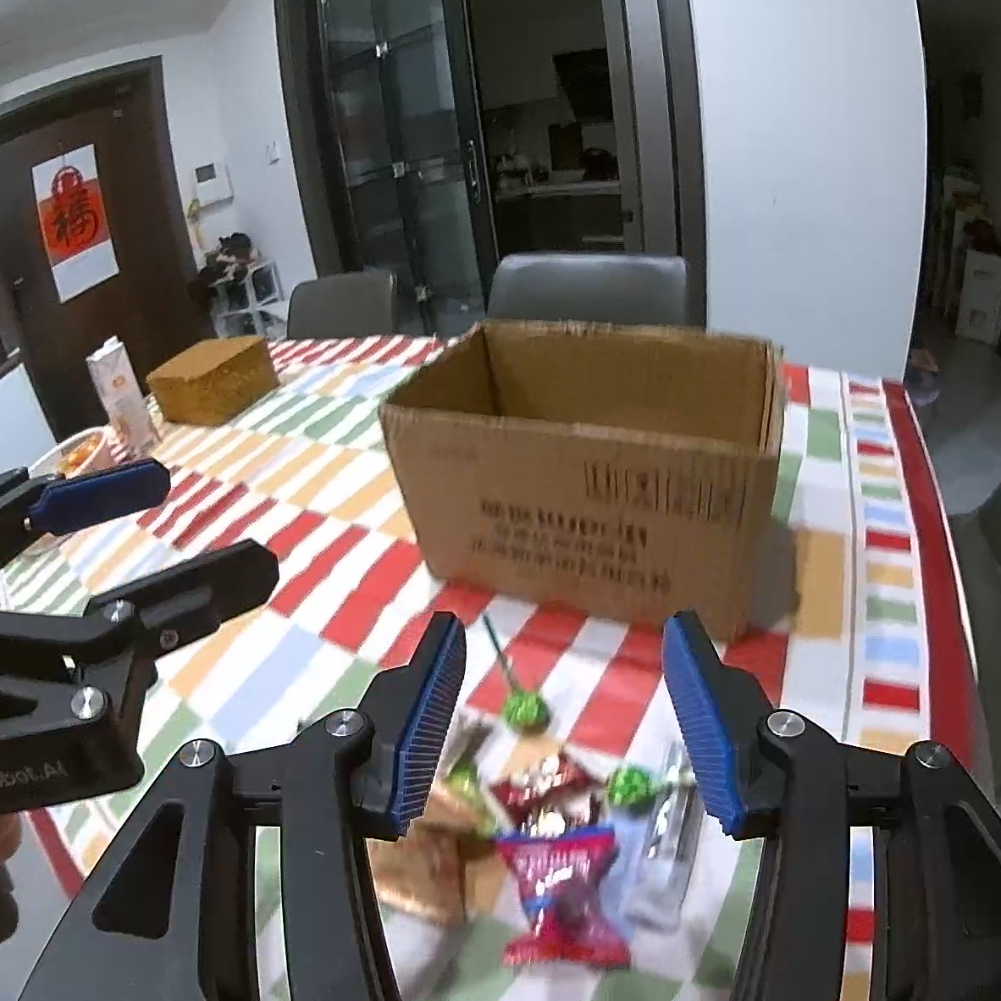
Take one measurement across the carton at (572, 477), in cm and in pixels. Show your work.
Physical span ~ 19.6 cm
Edges: (551, 600), (598, 326)
Span in pixels = sqrt((598 - 551)**2 + (600 - 326)**2) = 278 px
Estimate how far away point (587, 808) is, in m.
0.229
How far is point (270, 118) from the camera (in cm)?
149.4
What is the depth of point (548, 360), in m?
0.397
